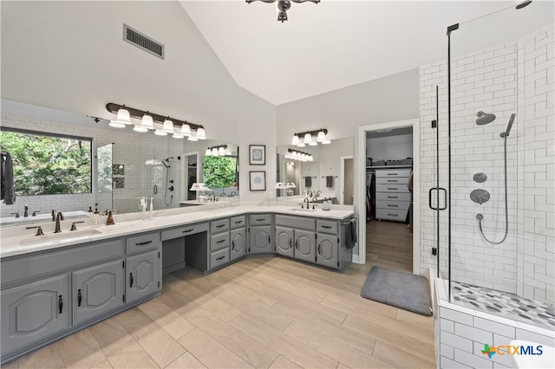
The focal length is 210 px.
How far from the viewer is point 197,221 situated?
276 centimetres

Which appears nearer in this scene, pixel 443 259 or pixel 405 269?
pixel 443 259

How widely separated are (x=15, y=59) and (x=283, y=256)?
3.83 m

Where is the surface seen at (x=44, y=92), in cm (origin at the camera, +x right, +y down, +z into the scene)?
(-230, -91, 206)

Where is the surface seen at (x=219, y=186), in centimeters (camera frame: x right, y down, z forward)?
(-104, 4, 377)

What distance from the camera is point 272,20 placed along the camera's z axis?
115 inches

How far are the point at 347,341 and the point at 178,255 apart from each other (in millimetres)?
2501

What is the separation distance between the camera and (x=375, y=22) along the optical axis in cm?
267

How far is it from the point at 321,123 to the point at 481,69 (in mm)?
2136

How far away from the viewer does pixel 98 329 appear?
6.18 ft

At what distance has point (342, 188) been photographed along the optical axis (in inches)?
143

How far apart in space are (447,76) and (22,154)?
15.8 ft

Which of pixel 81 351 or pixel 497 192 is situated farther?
pixel 497 192

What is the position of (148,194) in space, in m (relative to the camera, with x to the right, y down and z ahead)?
(-1.77, 0.14, 2.88)

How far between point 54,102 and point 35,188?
0.88 meters

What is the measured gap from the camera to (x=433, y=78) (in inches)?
113

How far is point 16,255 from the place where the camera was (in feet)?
5.00

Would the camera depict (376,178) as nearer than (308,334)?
No

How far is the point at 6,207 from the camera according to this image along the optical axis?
1.87 metres

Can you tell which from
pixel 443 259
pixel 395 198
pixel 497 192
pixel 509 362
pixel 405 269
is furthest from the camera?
pixel 395 198

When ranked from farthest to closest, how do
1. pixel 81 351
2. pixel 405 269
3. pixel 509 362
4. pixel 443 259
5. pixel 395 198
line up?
1. pixel 395 198
2. pixel 405 269
3. pixel 443 259
4. pixel 81 351
5. pixel 509 362

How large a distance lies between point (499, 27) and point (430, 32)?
25.2 inches

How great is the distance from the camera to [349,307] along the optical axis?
2.23 meters
